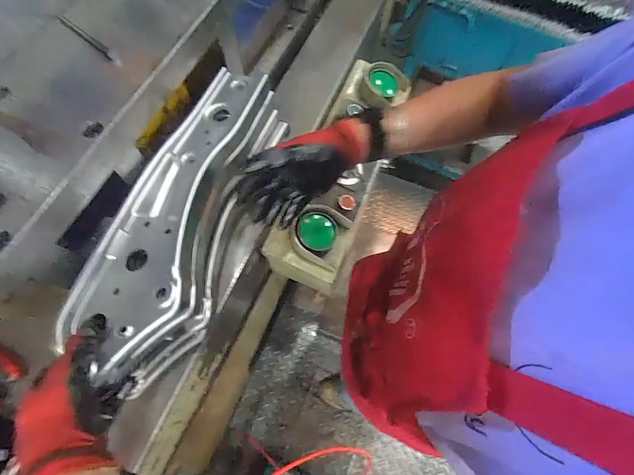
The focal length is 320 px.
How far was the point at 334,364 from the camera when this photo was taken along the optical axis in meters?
1.193

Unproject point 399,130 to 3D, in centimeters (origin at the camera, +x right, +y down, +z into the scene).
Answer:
(9.9, -12.9, 39.1)

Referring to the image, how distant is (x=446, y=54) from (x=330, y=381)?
1201 mm

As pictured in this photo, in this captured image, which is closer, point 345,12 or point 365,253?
point 345,12

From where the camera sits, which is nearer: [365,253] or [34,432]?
[34,432]

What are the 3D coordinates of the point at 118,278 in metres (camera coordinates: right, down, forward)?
(-0.216, 0.045, 0.353)

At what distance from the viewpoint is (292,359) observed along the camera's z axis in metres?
1.225

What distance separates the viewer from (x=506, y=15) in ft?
3.308

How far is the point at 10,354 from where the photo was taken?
1.455 ft

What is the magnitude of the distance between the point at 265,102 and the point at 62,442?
44.0 cm

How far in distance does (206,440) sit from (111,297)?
36.85 inches

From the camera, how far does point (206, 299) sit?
1.424 ft

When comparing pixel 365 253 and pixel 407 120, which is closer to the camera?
pixel 407 120

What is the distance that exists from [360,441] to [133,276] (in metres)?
1.058

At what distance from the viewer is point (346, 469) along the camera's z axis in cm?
109.7

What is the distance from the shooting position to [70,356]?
285mm

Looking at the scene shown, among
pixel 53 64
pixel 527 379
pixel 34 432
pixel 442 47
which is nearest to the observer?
pixel 527 379

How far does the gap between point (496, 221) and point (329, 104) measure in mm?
522

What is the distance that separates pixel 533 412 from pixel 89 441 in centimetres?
30.8

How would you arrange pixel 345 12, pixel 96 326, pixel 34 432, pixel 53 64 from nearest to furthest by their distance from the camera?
pixel 34 432 → pixel 96 326 → pixel 53 64 → pixel 345 12

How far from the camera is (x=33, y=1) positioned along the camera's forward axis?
14.99 inches

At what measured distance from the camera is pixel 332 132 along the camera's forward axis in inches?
15.34

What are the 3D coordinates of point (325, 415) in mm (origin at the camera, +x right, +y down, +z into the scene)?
(29, 629, 1147)
